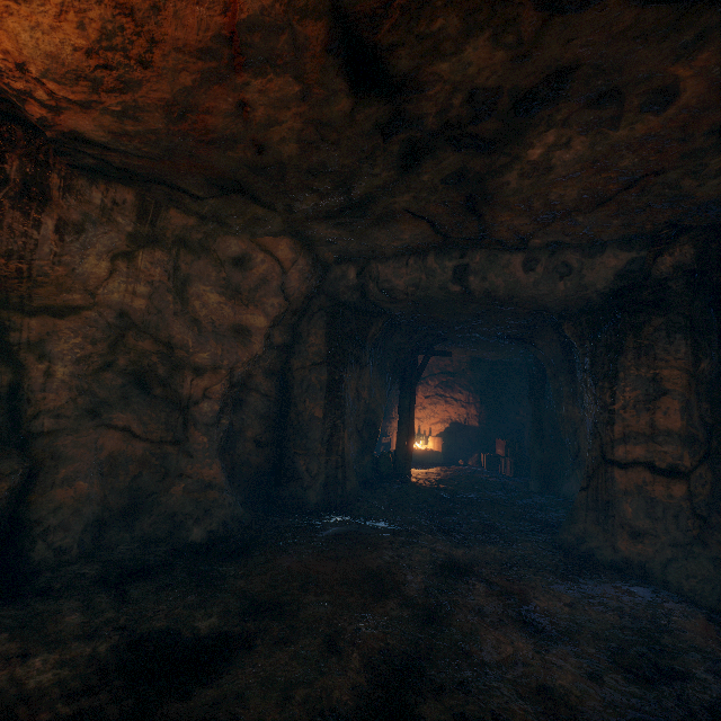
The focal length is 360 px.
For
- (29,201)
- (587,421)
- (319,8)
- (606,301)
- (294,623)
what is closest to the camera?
(319,8)

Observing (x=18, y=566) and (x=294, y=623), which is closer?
(x=294, y=623)

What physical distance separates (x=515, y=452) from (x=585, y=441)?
556 cm

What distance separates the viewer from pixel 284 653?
312 cm

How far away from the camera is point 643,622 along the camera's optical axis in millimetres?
4164

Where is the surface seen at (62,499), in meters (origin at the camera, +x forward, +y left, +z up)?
(4.48, 3.71, -1.73)

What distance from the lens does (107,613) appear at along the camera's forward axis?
3.49 metres

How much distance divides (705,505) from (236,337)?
311 inches

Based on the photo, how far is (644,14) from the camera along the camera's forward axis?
2463 millimetres

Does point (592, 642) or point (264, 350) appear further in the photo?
point (264, 350)

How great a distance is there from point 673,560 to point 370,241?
22.0ft

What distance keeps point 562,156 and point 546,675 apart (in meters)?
5.22

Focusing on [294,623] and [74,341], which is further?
[74,341]

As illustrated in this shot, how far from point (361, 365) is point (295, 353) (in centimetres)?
180

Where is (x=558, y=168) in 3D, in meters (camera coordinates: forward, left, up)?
(4.32, -2.37, 2.30)

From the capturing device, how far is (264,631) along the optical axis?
3463 mm

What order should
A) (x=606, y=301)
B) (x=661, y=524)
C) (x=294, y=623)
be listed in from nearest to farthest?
(x=294, y=623) → (x=661, y=524) → (x=606, y=301)

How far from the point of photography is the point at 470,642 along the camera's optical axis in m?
3.53

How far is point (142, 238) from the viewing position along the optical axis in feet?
17.6

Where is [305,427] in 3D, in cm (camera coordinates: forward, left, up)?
(768, 116, -143)

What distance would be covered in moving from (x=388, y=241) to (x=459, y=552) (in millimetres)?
5340

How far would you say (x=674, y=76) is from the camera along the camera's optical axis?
3035 mm

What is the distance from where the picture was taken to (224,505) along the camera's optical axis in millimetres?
5863
